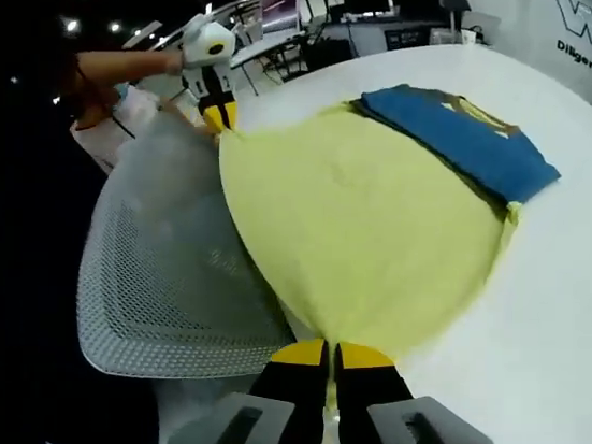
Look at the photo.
The z-distance from the camera to the surface at x=403, y=88 is 33.6 centimeters.
A string stretched from the surface at x=403, y=88 to the surface at x=263, y=103 would measure 33.5 centimeters.
Measured from the camera, the surface at x=263, y=103 is 51.9 centimeters away.
